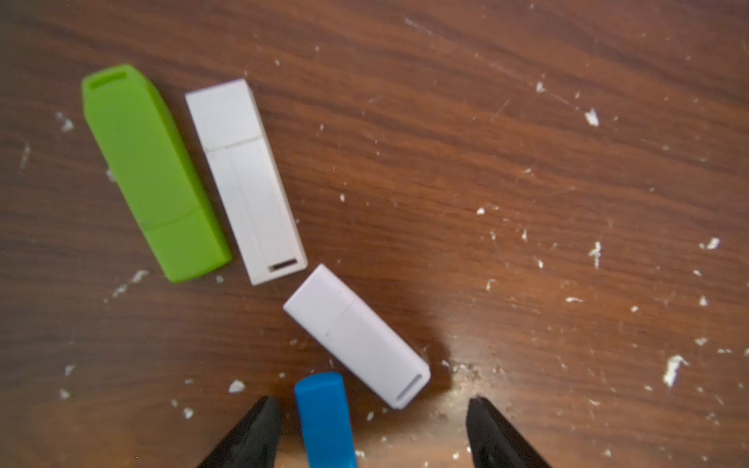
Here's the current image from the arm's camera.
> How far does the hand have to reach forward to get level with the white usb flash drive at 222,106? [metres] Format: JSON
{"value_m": 0.021}
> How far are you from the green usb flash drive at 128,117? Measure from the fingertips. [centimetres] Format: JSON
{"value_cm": 10.9}
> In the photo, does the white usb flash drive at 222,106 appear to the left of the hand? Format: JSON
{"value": true}
